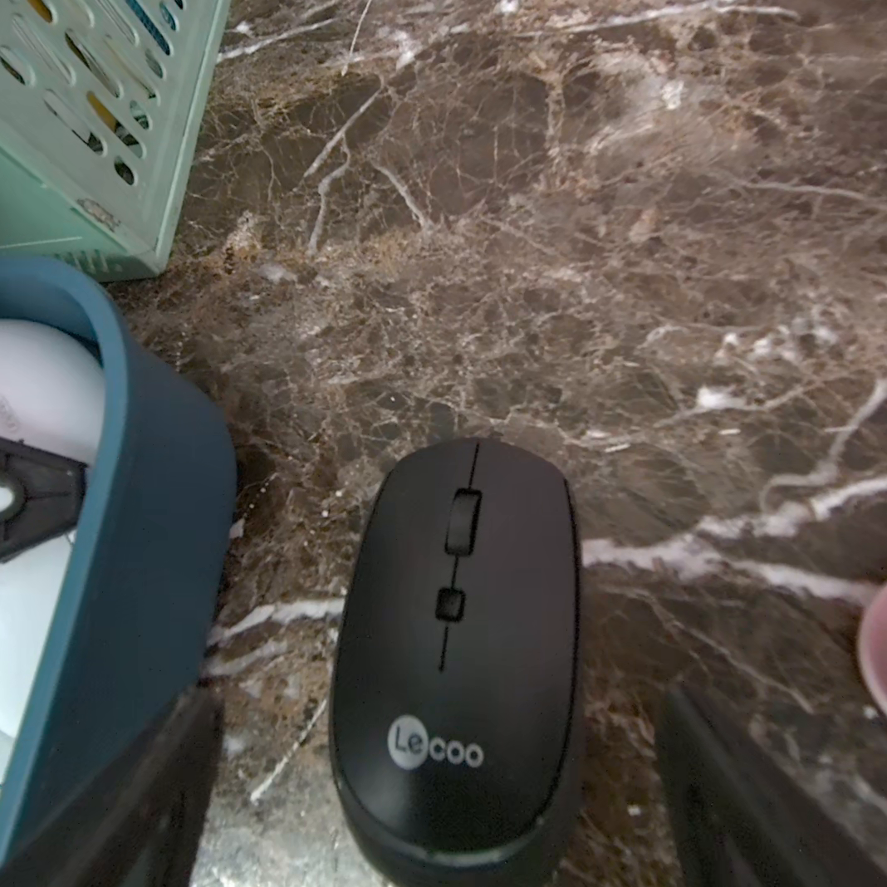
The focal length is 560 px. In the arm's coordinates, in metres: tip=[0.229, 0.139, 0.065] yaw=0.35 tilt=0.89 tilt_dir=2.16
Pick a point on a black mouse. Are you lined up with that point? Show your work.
Black mouse: pixel (454, 694)
Where the gripper would land if it went straight down: (465, 710)
Gap right in the image ≈ -0.003 m
Gap up in the image ≈ 0.003 m
Image right, in the arm's axes = (cos(yaw), sin(yaw)) = (cos(0.35), sin(0.35)) = (0.939, 0.343)
Image up, in the arm's axes = (-sin(yaw), cos(yaw)) = (-0.343, 0.939)
Move = gap right × image right + gap up × image up = -0.003 × (0.939, 0.343) + 0.003 × (-0.343, 0.939) = (-0.004, 0.002) m
Target = tip + move = (0.229, 0.139) + (-0.004, 0.002) = (0.225, 0.141) m
Length of the move = √((-0.004)² + 0.002²) = 0.004 m
Lined up (within 0.02 m)? 0.004 < 0.02, so yes
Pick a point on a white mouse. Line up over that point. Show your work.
White mouse: pixel (0, 375)
Where the gripper would land if it went straight down: (465, 710)
Gap right in the image ≈ -0.111 m
Gap up in the image ≈ 0.069 m
Image right, in the arm's axes = (cos(yaw), sin(yaw)) = (cos(0.35), sin(0.35)) = (0.939, 0.343)
Image up, in the arm's axes = (-sin(yaw), cos(yaw)) = (-0.343, 0.939)
Move = gap right × image right + gap up × image up = -0.111 × (0.939, 0.343) + 0.069 × (-0.343, 0.939) = (-0.128, 0.027) m
Target = tip + move = (0.229, 0.139) + (-0.128, 0.027) = (0.101, 0.166) m
Length of the move = √((-0.128)² + 0.027²) = 0.131 m
Lined up before moving (within 0.02 m)? 0.131 ≥ 0.02, so no
